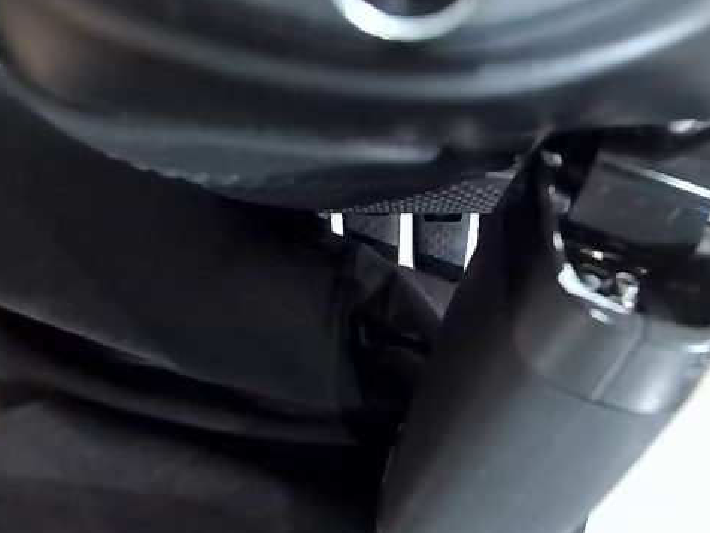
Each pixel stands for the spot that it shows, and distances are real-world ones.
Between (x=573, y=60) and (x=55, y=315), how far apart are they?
9.5 centimetres

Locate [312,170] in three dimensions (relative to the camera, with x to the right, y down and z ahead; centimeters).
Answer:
(-0.6, -1.3, 6.3)

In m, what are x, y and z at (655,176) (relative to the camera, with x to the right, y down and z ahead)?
(0.036, -0.011, 0.052)

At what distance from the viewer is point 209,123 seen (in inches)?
2.12

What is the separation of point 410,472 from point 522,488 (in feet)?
0.059

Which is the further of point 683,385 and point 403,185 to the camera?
point 403,185

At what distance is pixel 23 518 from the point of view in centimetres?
8.9

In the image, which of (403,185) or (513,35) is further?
(403,185)

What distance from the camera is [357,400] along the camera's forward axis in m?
0.089

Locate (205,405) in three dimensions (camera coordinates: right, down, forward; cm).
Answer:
(-2.9, 2.8, 9.2)

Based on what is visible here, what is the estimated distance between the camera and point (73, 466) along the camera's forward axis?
9.2cm

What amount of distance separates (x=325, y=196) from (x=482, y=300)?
0.033 m

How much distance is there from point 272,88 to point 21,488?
9.2 centimetres

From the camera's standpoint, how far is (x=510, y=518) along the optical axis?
0.211ft

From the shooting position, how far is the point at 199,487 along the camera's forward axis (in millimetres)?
88

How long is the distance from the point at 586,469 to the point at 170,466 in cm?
7.5

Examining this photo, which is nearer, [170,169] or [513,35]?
[513,35]

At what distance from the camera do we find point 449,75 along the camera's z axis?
4.7 cm

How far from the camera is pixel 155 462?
90 millimetres

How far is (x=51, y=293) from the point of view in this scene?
0.302 ft
